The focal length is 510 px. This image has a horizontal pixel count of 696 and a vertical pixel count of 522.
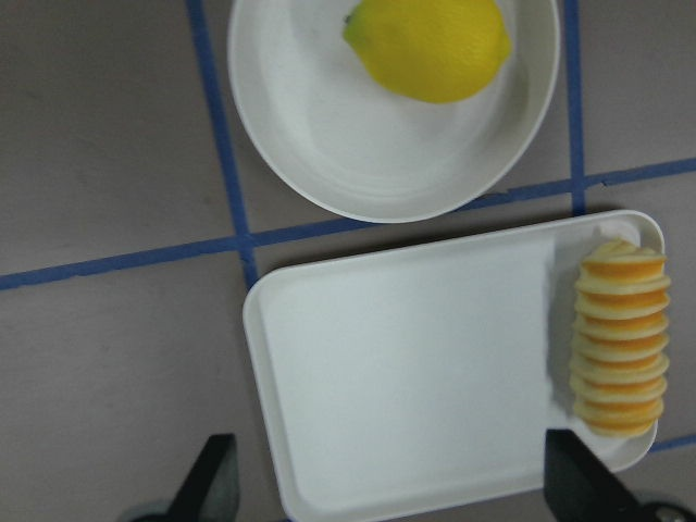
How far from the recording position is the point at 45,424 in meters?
0.372

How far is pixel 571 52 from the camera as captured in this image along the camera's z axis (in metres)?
0.337

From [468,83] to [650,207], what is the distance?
0.630 ft

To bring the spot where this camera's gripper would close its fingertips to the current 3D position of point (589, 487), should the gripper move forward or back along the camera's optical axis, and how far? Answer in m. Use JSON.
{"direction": "back", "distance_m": 0.043}

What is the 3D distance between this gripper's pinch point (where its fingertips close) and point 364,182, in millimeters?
213

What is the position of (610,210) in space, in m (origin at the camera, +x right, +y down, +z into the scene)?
(0.190, -0.037, 0.370)

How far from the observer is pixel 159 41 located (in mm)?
311

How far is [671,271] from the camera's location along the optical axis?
0.389m

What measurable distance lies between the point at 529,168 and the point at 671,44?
125 mm

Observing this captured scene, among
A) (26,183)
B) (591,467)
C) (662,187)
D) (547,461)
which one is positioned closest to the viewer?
(591,467)

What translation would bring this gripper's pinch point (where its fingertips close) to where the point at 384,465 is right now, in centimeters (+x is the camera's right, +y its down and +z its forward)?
(1.6, 10.8, 24.9)

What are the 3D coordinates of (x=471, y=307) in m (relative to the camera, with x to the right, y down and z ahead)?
(0.090, 0.034, 0.378)

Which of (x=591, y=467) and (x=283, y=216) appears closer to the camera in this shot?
(x=591, y=467)

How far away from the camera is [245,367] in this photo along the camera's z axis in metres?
0.376

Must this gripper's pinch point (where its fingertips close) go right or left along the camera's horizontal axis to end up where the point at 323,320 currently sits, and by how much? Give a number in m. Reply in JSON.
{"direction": "left", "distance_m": 0.031}

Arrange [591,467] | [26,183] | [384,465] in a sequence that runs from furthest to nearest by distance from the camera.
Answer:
[384,465], [26,183], [591,467]

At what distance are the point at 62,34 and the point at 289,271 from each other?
20.2cm

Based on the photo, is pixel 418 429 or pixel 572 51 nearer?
pixel 572 51

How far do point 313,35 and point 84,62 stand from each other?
0.142 meters

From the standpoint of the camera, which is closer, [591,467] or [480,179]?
[591,467]

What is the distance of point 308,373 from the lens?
38.0 cm

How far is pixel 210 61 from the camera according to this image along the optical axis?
1.041ft

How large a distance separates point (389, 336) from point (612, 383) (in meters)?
0.161

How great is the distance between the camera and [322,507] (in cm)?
41.3

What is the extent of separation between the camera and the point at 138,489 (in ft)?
1.294

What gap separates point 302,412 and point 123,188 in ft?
0.679

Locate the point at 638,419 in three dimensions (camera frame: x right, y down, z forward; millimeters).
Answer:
(206, 113, 360)
